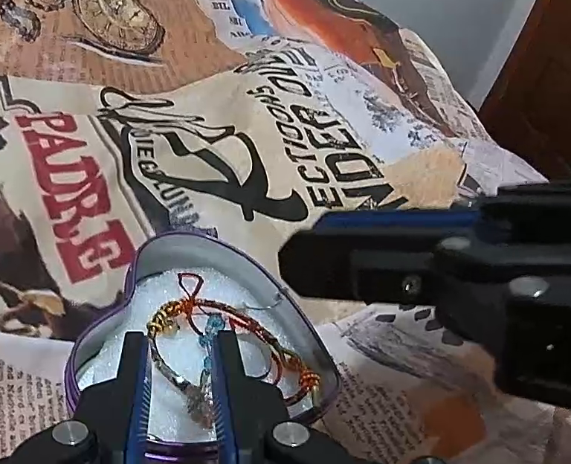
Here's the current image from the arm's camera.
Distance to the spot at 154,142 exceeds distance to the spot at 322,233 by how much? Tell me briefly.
Roughly 148 mm.
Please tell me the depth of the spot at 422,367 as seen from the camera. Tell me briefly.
193 mm or so.
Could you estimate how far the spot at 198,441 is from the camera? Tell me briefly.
Roughly 141 mm.
